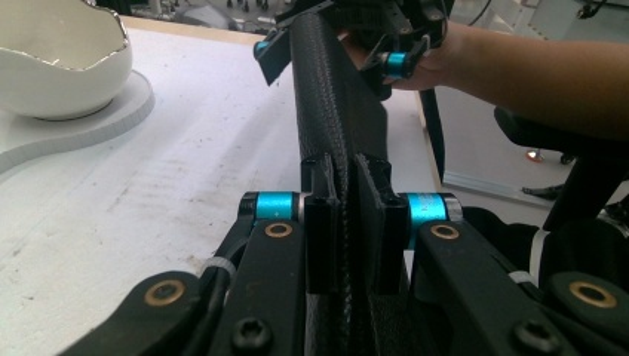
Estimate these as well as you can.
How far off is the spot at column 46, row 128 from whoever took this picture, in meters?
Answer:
0.289
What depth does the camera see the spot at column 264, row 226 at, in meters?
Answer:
0.077
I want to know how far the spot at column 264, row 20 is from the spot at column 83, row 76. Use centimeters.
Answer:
252.4
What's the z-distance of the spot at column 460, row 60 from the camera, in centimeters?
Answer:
31.3
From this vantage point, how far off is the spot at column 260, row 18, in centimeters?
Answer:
254.4
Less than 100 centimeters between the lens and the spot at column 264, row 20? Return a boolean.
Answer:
False
